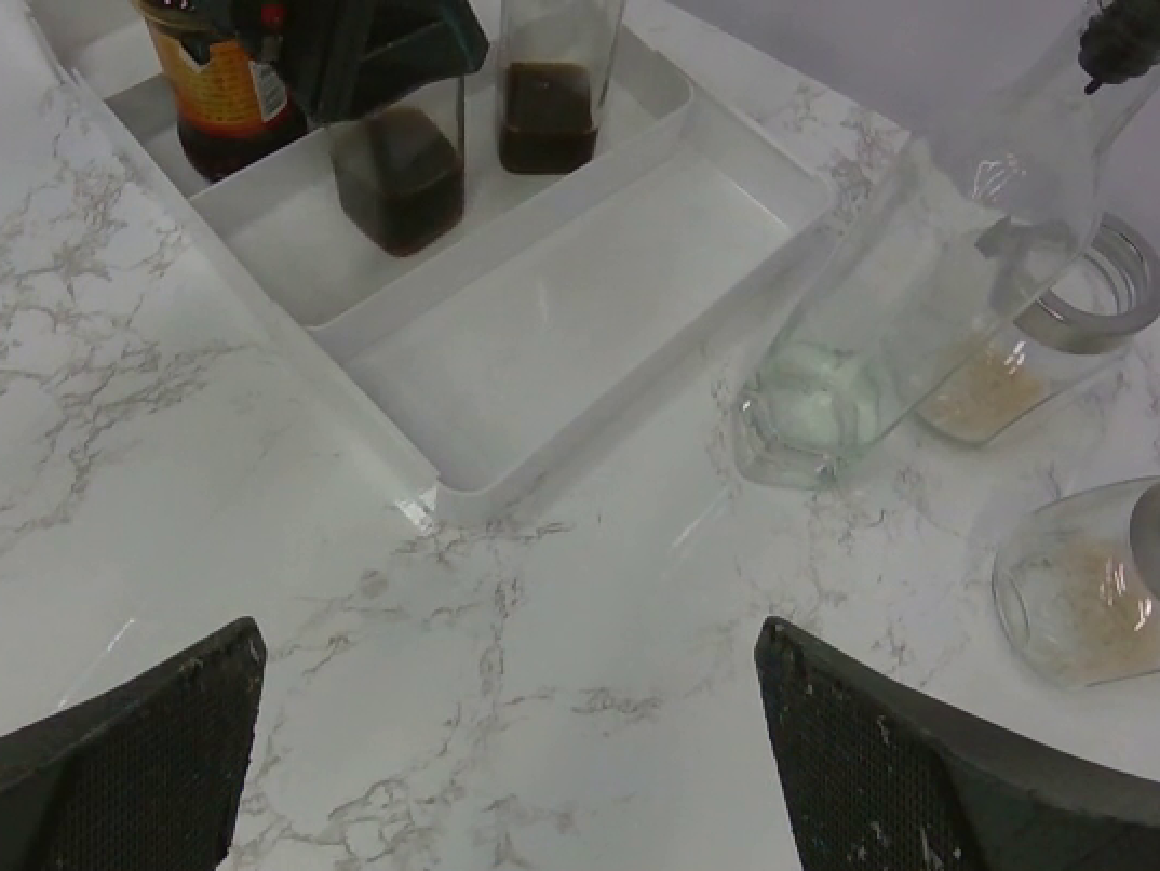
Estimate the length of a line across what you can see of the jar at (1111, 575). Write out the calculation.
Actual size ≈ 7.7 cm
Opposite edges: (1094, 491), (1131, 675)
Size in the image = sqrt((1131 - 1094)^2 + (675 - 491)^2) = 188 px
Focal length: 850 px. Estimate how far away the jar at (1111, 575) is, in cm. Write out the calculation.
Depth = focal length * actual size / size in the image = 850 * 7.7 / 188 = 34.8 cm
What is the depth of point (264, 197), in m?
0.440
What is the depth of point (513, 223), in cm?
43.1
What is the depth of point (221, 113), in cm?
40.0
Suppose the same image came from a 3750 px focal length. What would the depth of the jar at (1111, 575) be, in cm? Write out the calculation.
Depth = focal length * actual size / size in the image = 3750 * 7.7 / 188 = 153.6 cm
